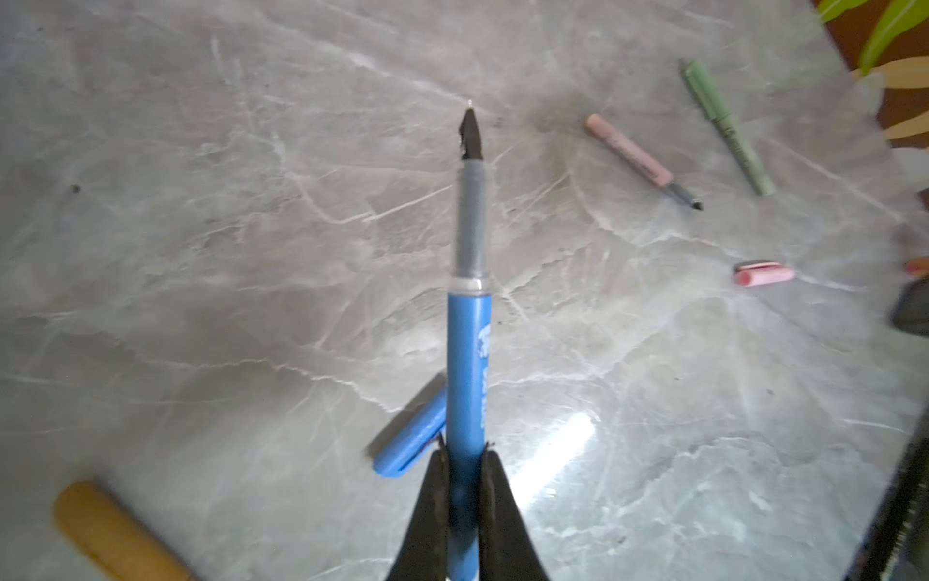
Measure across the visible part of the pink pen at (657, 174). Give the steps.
True size ≈ 12.4 cm
Endpoints: (588, 117), (700, 209)
Size in the image = √((700 − 588)² + (209 − 117)²) = 145 px
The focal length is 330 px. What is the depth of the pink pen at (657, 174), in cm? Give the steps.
Depth = focal length × true size / size in the image = 330 × 12.4 / 145 = 28.2 cm
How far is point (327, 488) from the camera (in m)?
0.165
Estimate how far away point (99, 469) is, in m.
0.141
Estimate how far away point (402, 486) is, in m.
0.175
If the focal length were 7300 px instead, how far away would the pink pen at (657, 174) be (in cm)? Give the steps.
Depth = focal length × true size / size in the image = 7300 × 12.4 / 145 = 624.3 cm
